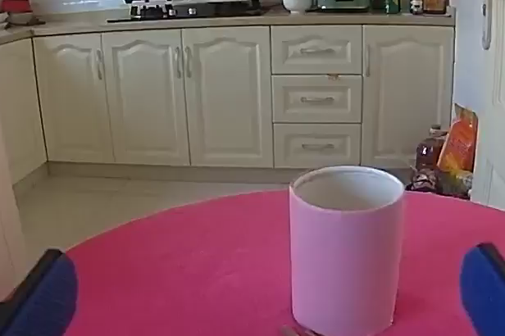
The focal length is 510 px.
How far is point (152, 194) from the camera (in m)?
2.351
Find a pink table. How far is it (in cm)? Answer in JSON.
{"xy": [132, 304], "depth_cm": 39.1}
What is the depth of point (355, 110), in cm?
228.9
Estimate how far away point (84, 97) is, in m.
2.439
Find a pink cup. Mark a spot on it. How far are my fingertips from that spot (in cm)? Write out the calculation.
Where the fingertips would meet: at (266, 247), depth ≈ 13.1 cm
Pink cup: at (347, 252), depth ≈ 32.5 cm
Forward = object depth - fingertip depth = 32.5 - 13.1 = 19.4 cm
Right of the fingertips ≈ 5.3 cm
Down from the fingertips ≈ 5.6 cm
Total distance = sqrt(forward^2 + right^2 + down^2) = sqrt(19.4^2 + 5.3^2 + 5.6^2) = 20.9 cm
